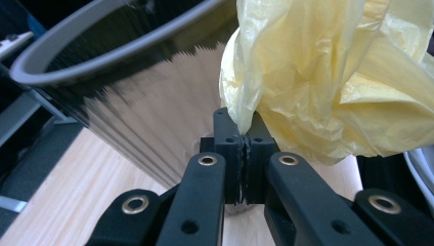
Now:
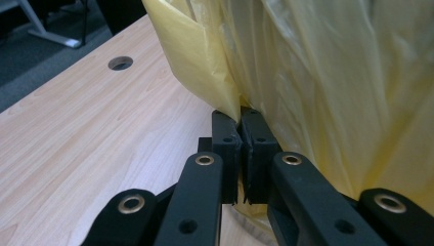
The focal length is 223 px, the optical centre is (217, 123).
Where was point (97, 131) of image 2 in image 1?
[106, 172]
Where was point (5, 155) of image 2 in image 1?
[50, 212]
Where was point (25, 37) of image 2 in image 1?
[53, 128]
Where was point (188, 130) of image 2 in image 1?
hidden
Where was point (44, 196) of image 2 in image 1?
[80, 229]
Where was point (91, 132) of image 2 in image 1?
[102, 175]
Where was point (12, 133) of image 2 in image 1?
[51, 196]
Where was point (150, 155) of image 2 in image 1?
[145, 174]
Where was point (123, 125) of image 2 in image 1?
[123, 161]
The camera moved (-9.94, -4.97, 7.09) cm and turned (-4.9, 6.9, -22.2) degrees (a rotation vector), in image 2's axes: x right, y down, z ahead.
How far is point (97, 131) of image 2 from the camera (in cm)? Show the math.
Match in image 1: (106, 172)
Lens distortion: small
With the camera's turn undone = (106, 172) rotated by (4.9, -6.9, 22.2) degrees = (64, 102)
Shift in x = 64 - 97 = -33 px
Pixels from centre = 64 - 217 = -153 px
Depth = (focal length * move right - pixels from centre * move ahead) / shift = (223 * (-9.94) - (-153) * 7.09) / (-33) = (-2216.62 - (-1084.77)) / (-33) = -1131.85 / (-33) = 34.3 cm
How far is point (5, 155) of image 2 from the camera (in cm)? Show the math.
Match in image 1: (50, 212)
Lens distortion: small
With the camera's turn undone = (50, 212) rotated by (4.9, -6.9, 22.2) degrees = (-13, 119)
Shift in y = 119 - 155 = -36 px
Pixels from centre = 119 - 123 = -4 px
Depth = (focal length * move down - pixels from centre * move ahead) / shift = (223 * (-4.97) - (-4) * 7.09) / (-36) = (-1108.31 - (-28.36)) / (-36) = -1079.95 / (-36) = 30.0 cm
